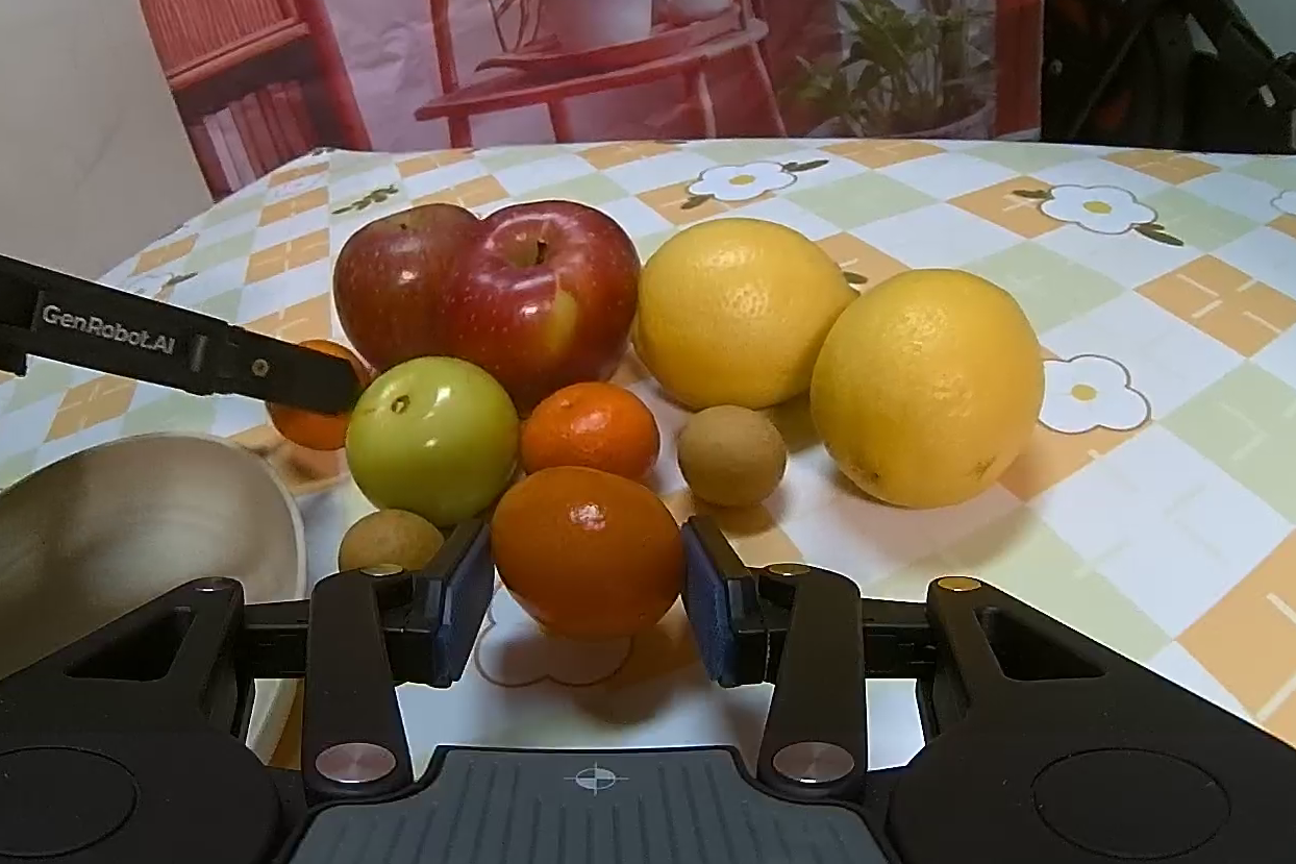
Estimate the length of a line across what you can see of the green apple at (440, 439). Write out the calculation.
True size ≈ 4.5 cm
Edge pixels: (354, 412), (515, 464)
Size in pixels = √((515 − 354)² + (464 − 412)²) = 169 px
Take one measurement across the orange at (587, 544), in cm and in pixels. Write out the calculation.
True size ≈ 3.0 cm
Edge pixels: (587, 468), (587, 638)
Size in pixels = 638 − 468 = 170 px
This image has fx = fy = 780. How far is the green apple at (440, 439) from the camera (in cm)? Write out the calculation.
Depth = focal length × true size / size in pixels = 780 × 4.5 / 169 = 20.8 cm
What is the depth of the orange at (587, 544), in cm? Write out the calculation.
Depth = focal length × true size / size in pixels = 780 × 3.0 / 170 = 13.8 cm
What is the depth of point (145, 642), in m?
0.074
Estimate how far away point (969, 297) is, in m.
0.159
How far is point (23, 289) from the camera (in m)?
0.131
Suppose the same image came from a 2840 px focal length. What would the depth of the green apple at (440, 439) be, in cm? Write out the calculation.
Depth = focal length × true size / size in pixels = 2840 × 4.5 / 169 = 75.6 cm
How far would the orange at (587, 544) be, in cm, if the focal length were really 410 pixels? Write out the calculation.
Depth = focal length × true size / size in pixels = 410 × 3.0 / 170 = 7.2 cm
